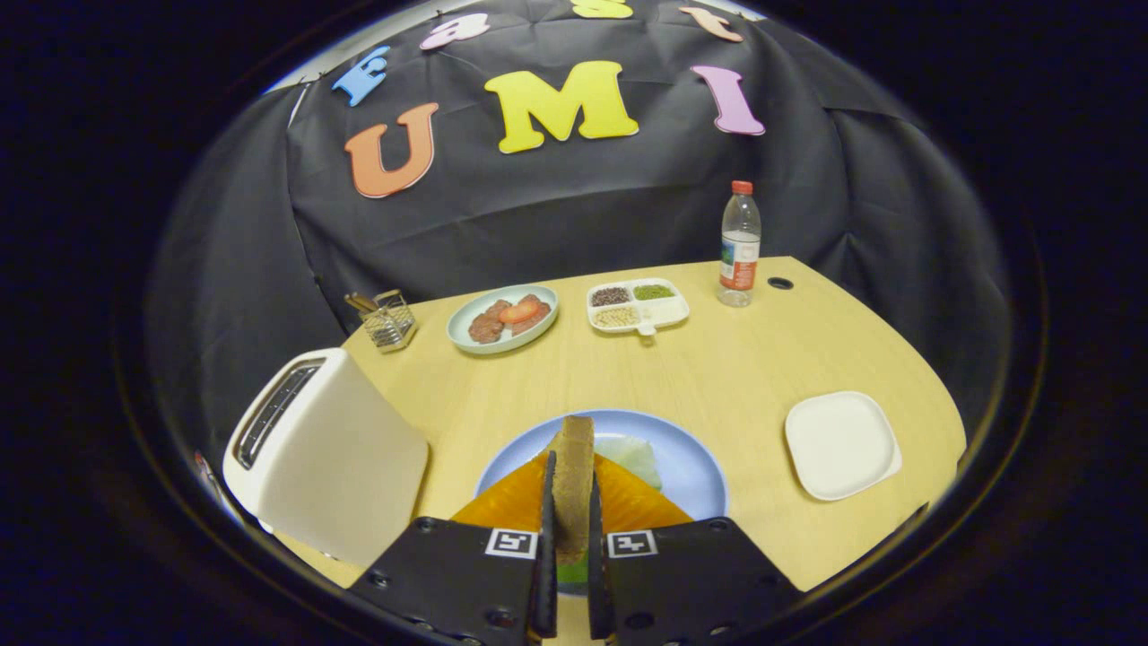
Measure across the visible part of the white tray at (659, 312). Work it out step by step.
True size ≈ 16.7 cm
Edges: (587, 306), (688, 306)
Size in pixels = 688 - 587 = 101 px
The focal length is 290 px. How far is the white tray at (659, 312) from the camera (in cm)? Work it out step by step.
Distance from the camera = focal length · true size / size in pixels = 290 · 16.7 / 101 = 48.0 cm
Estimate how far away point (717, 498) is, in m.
0.16
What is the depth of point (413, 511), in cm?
18.9
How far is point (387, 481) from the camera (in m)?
0.17
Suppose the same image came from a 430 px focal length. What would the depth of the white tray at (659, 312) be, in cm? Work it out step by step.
Distance from the camera = focal length · true size / size in pixels = 430 · 16.7 / 101 = 71.1 cm
